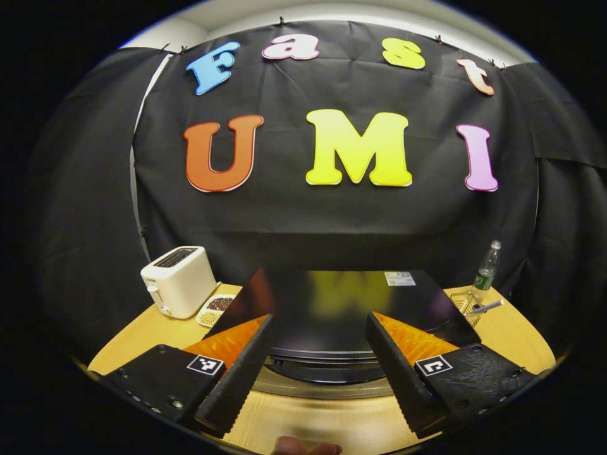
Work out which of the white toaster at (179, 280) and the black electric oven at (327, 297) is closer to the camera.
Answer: The black electric oven.
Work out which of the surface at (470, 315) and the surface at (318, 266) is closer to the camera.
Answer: The surface at (470, 315).
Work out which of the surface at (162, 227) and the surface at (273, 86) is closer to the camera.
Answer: The surface at (273, 86).
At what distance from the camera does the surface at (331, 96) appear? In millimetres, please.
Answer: Approximately 579 mm.
